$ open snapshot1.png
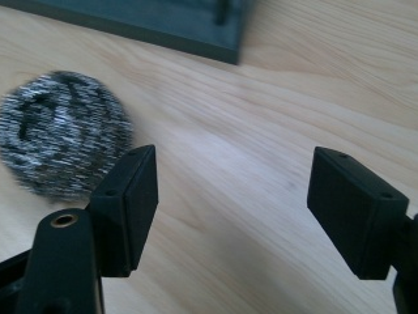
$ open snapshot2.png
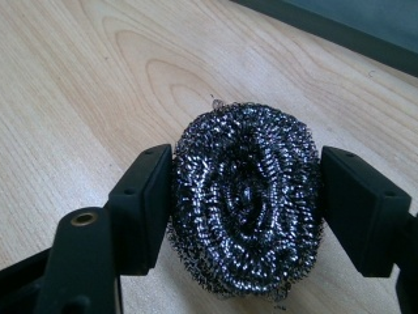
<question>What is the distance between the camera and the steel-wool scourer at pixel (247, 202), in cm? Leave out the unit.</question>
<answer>8.6</answer>
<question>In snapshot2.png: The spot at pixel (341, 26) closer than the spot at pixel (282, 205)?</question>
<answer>No</answer>
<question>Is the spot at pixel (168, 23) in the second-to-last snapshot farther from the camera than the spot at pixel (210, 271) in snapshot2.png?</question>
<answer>Yes</answer>
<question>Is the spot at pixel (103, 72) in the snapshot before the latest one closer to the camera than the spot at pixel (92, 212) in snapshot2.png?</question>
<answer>No</answer>
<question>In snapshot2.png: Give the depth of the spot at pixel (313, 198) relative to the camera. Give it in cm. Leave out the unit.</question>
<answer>8.6</answer>
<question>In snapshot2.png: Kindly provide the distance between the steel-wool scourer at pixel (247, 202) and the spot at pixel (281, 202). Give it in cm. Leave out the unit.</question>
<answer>1.0</answer>
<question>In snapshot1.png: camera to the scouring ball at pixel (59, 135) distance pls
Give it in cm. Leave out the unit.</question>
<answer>13.7</answer>
